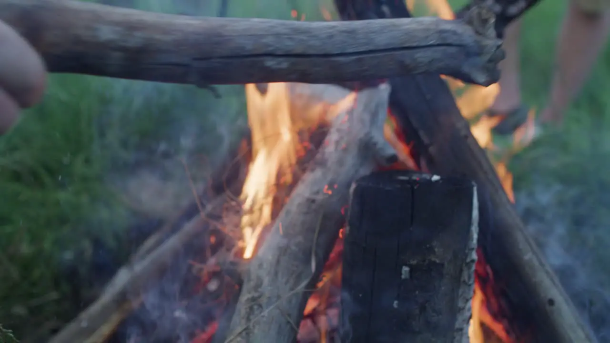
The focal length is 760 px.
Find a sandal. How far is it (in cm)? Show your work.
Pixel: (509, 119)
Endpoints: (492, 128), (529, 112)
Span in the image = sqrt((529 - 492)^2 + (128 - 112)^2) = 40 px
Physical span ≈ 15.0 cm
Distance = focal length * physical span / span in the image = 760 * 15.0 / 40 = 285.0 cm
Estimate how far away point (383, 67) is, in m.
1.736
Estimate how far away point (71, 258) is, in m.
2.304
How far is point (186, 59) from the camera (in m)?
1.589
